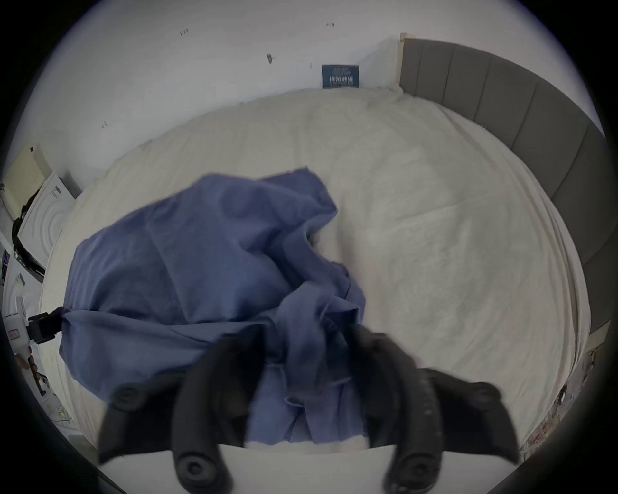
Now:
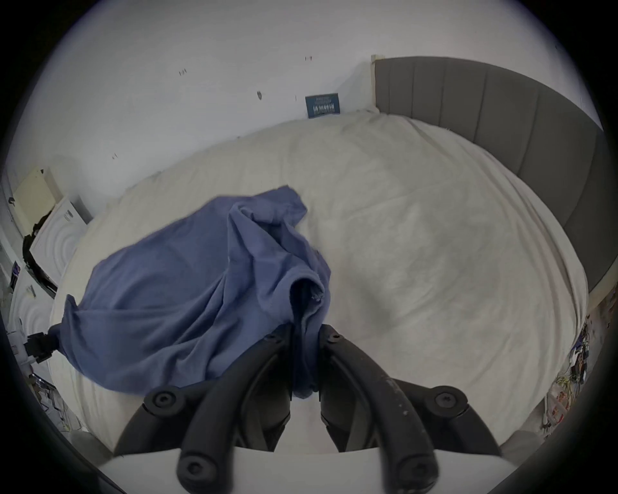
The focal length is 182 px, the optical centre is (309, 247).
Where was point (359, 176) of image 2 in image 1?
[399, 167]
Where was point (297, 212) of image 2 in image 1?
[323, 212]
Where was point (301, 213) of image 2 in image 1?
[330, 214]
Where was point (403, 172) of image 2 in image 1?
[448, 172]
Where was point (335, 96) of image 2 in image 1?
[355, 68]
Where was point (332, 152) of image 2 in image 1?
[361, 130]
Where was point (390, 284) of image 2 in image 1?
[439, 331]
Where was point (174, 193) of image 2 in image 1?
[160, 166]
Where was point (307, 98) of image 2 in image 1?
[323, 67]
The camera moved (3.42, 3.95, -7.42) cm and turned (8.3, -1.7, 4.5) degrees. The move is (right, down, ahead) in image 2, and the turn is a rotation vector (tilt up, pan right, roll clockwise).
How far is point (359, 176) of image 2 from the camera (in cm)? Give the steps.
Match in image 1: (399, 167)
Lens distortion: too large to triangulate
Depth ≈ 30.2 cm
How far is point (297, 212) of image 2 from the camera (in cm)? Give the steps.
Match in image 1: (323, 212)
Lens distortion: small
Without the rotation = (323, 212) rotated by (-8.3, 1.7, -4.5) degrees = (326, 238)
Parallax in x = 326 - 297 = 29 px
Pixels from centre = 326 - 309 = 17 px
Depth = (focal length × move right - pixels from centre × move ahead) / parallax = (182 × 3.42 - 17 × (-7.42)) / 29 = (622.44 - (-126.14)) / 29 = 748.58 / 29 = 25.8 cm
